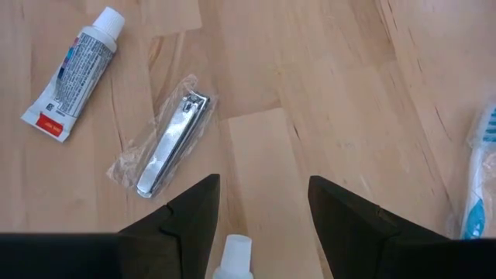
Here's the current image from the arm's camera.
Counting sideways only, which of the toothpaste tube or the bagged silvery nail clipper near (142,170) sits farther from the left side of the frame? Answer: the bagged silvery nail clipper
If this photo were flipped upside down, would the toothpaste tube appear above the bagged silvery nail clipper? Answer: no
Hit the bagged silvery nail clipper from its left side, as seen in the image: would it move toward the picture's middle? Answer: yes
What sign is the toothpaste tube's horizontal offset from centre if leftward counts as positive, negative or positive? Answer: positive
